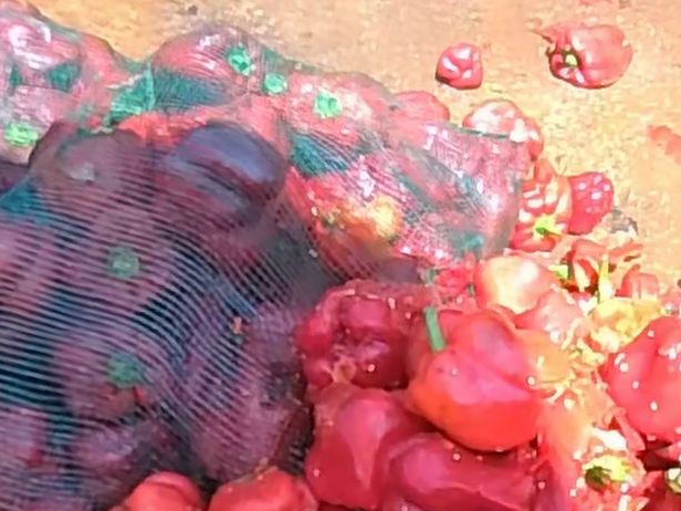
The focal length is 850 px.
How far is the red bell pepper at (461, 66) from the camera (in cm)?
140.6
